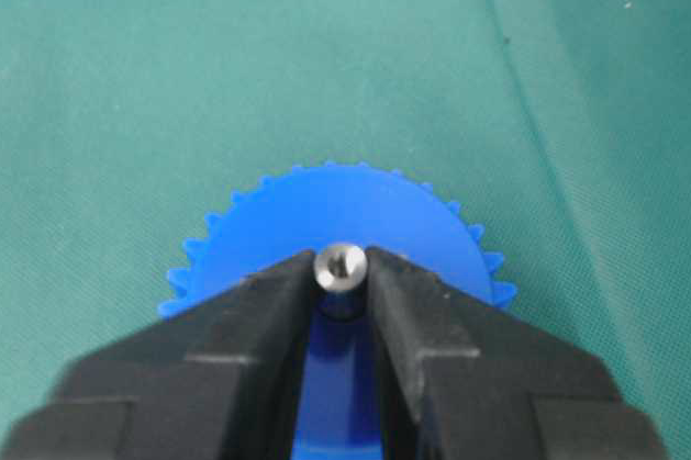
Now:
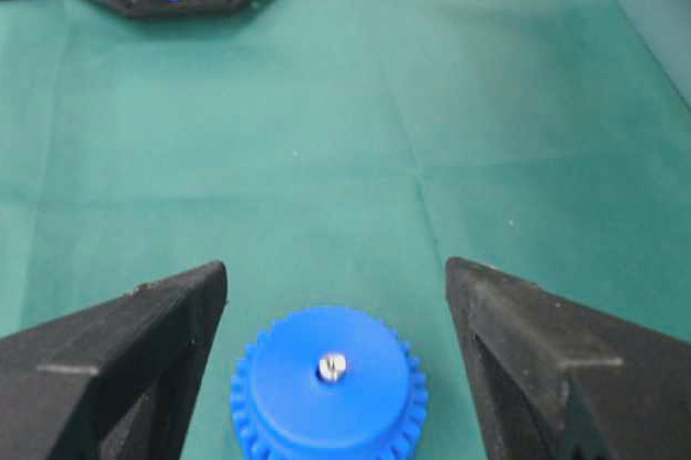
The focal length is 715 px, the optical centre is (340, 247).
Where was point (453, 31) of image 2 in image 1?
out of view
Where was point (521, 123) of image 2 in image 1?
out of view
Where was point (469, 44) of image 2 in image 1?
out of view
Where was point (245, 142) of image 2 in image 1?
out of view
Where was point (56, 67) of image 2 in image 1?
out of view
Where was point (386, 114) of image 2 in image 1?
out of view
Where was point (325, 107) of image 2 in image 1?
out of view
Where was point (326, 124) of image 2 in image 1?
out of view
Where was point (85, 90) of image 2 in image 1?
out of view
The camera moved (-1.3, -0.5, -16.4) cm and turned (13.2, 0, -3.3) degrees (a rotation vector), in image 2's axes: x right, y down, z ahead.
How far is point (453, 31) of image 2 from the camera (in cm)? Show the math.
Same point in image 1: out of view, so can't triangulate
Depth by eye ≈ 57.9 cm
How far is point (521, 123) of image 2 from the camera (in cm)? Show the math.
Same point in image 1: out of view, so can't triangulate
Depth by eye ≈ 50.6 cm
